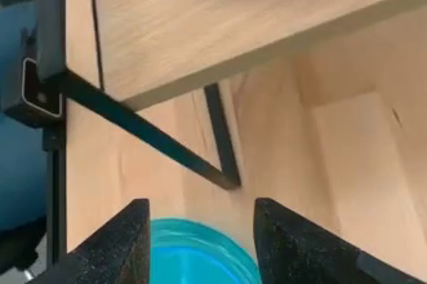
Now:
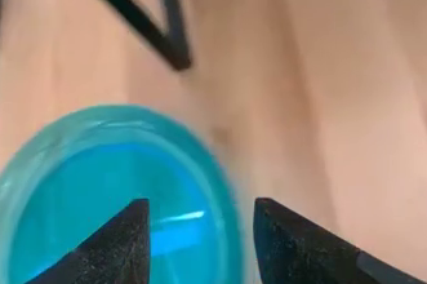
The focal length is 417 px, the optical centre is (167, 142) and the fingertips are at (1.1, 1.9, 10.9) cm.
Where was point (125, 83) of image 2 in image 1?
[183, 195]
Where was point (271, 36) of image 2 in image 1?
[305, 165]
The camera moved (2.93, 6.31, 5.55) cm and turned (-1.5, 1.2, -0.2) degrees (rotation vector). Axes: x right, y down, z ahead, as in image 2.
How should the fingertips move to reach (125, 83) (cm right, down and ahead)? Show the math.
Same point in image 1: (183, 195)
Lens distortion: small
Corrected for the turn = (183, 195) rotated by (1.5, -1.2, 0.2) degrees = (174, 184)
Shift in y = 184 − 83 = 101 px
Pixels from centre = 184 − 142 = 42 px
Depth = (focal length × move down − pixels from centre × move ahead) / shift = (417 × 6.31 − 42 × 5.55) / 101 = (2631.27 − 233.1) / 101 = 2398.17 / 101 = 23.7 cm
Right of the camera = (x − centre x) × depth / focal length = (125 − 167) × 23.7 / 417 = -2.4 cm
Down from the camera = (y − centre y) × depth / focal length = (83 − 142) × 23.7 / 417 = -3.4 cm
Offset = (right, down, depth) − fingertips = (-2.4, -3.4, 23.7) − (1.1, 1.9, 10.9) = (-3.5, -5.3, 12.8) cm
Between the fingers? no
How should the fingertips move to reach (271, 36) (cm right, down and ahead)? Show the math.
Same point in image 1: (305, 165)
Lens distortion: small
Corrected for the turn = (305, 165) rotated by (1.5, -1.2, 0.2) degrees = (295, 154)
Shift in y = 154 − 36 = 118 px
Pixels from centre = 154 − 142 = 12 px
Depth = (focal length × move down − pixels from centre × move ahead) / shift = (417 × 6.31 − 12 × 5.55) / 118 = (2631.27 − 66.6) / 118 = 2564.67 / 118 = 21.7 cm
Right of the camera = (x − centre x) × depth / focal length = (271 − 167) × 21.7 / 417 = 5.4 cm
Down from the camera = (y − centre y) × depth / focal length = (36 − 142) × 21.7 / 417 = -5.5 cm
Offset = (right, down, depth) − fingertips = (5.4, -5.5, 21.7) − (1.1, 1.9, 10.9) = (4.3, -7.4, 10.8) cm
Between the fingers? no
